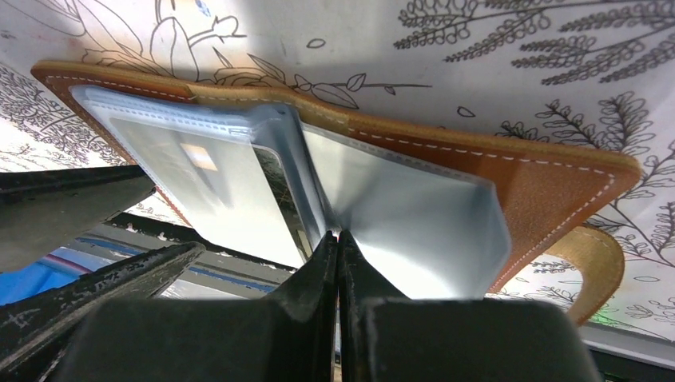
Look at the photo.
### How far apart are the spot at pixel (160,267) and the spot at pixel (319,70) in real space, point to point?
0.083 metres

### How far is the spot at pixel (160,267) from me, looking through this camera?
0.114 metres

### Compute the depth of the spot at pixel (319,70) in camera coordinates.
0.079 metres

### What's the camera's distance to the spot at pixel (513,99)?
0.071 metres

### Looking at this photo, would you say the spot at pixel (208,65) is nearer to the camera than the spot at pixel (185,223)?
Yes

